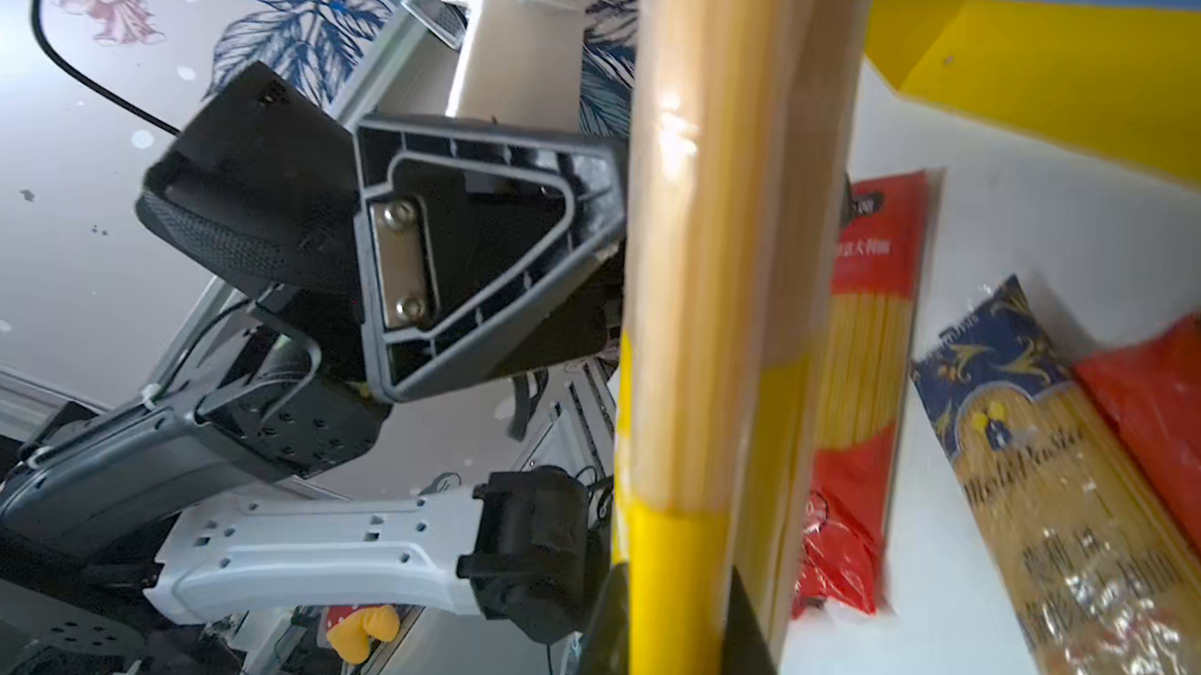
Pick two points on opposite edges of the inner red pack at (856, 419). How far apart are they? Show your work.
Real span ≈ 27.5 cm
Edge pixels: (834, 599), (886, 178)
Span in the image = √((886 - 834)² + (599 - 178)²) = 424 px
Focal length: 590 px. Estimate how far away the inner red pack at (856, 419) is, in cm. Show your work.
Distance = focal length · real span / span in the image = 590 · 27.5 / 424 = 38.3 cm
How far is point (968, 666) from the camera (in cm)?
28.3
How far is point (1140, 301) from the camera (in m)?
0.304
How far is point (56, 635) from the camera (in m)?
0.331
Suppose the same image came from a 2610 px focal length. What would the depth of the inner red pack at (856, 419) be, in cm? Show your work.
Distance = focal length · real span / span in the image = 2610 · 27.5 / 424 = 169.3 cm
